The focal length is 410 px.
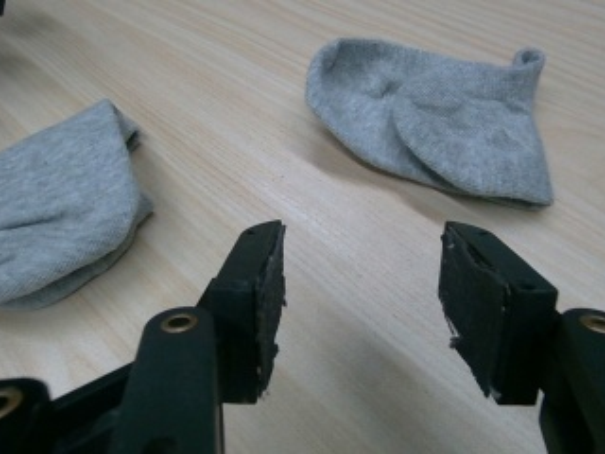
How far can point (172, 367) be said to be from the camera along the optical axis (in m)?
0.057

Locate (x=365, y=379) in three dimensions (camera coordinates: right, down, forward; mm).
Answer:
(20, 47, 126)

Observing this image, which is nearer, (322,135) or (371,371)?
(371,371)

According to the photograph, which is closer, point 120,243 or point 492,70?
point 120,243

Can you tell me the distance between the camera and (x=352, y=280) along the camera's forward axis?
144 mm

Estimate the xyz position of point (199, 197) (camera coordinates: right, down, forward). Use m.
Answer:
(-0.042, -0.012, 0.170)

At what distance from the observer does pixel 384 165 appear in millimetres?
161

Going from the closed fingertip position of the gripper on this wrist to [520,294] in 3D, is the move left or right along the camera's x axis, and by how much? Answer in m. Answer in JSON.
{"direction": "right", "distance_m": 0.020}

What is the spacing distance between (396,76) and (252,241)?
5.33 inches

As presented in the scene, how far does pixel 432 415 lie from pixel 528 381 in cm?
5.6

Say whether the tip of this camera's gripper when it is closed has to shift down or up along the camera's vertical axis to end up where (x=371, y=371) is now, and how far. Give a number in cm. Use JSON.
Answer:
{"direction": "down", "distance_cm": 3.9}

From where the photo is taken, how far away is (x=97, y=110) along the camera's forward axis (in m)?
0.173

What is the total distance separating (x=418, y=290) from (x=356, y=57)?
0.108m

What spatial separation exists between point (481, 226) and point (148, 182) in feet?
0.445

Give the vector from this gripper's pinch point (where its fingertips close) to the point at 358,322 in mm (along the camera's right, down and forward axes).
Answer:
(3, 25, 24)

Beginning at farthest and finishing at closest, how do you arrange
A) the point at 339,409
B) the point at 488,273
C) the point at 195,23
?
the point at 195,23, the point at 339,409, the point at 488,273

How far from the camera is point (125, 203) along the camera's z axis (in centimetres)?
14.5

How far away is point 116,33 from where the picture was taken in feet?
0.787

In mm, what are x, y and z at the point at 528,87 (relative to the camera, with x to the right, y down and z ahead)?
(96, -59, 168)

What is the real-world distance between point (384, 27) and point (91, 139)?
15.9 cm

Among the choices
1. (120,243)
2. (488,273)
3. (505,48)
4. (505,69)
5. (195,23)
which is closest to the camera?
(488,273)

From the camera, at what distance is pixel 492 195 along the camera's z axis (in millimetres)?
144

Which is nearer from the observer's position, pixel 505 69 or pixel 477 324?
pixel 477 324

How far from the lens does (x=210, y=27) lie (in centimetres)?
23.6

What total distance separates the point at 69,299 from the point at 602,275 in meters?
0.188

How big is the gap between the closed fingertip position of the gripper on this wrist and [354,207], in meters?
0.052

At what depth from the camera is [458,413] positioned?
11.8cm
